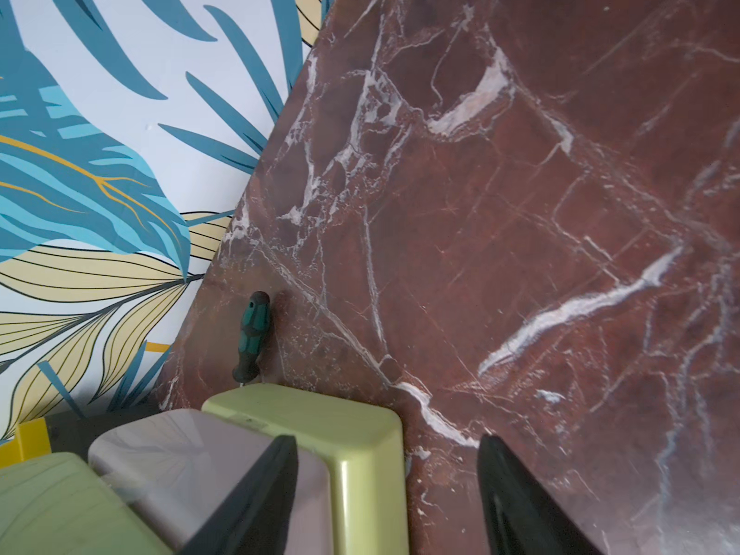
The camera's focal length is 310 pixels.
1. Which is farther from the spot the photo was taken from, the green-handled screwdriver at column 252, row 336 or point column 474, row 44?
green-handled screwdriver at column 252, row 336
